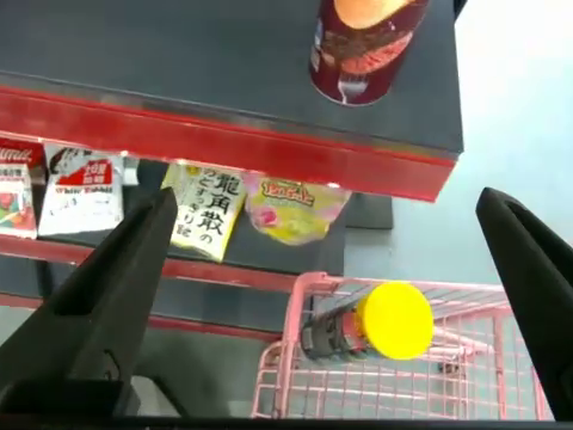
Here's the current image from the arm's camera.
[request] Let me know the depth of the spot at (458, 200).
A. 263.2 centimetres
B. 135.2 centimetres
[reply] B
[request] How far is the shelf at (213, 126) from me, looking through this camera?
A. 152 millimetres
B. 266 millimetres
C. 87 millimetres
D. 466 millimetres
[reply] B
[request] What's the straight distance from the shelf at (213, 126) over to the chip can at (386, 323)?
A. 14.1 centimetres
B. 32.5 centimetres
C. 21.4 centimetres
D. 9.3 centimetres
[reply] C
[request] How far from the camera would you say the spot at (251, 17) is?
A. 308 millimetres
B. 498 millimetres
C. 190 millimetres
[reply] A
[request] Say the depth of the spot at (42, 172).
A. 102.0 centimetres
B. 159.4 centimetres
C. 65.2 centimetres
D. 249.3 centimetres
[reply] C
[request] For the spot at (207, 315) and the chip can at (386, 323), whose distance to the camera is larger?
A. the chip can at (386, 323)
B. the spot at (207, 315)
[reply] B
